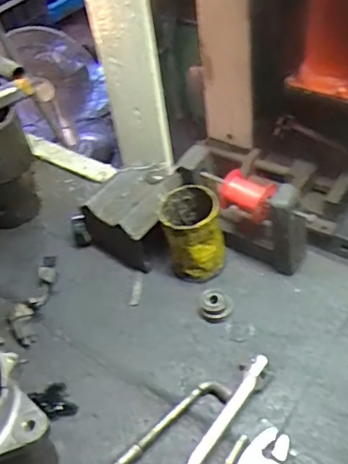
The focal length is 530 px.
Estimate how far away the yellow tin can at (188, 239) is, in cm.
70.8
